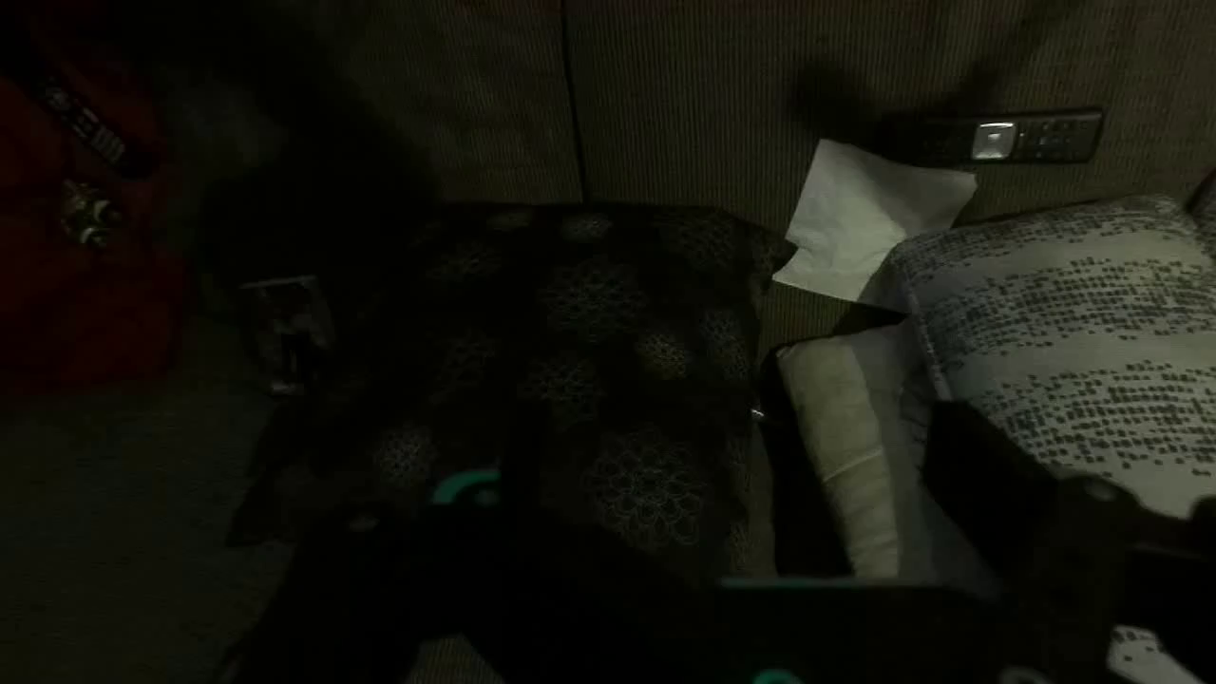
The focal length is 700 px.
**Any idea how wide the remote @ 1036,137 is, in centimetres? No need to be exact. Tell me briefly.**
Somewhere near 5 centimetres.

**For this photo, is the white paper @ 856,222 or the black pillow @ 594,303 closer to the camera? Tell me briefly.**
Pretty sure it's the black pillow.

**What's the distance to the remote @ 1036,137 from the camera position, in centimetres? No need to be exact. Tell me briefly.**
Looks like 66 centimetres.

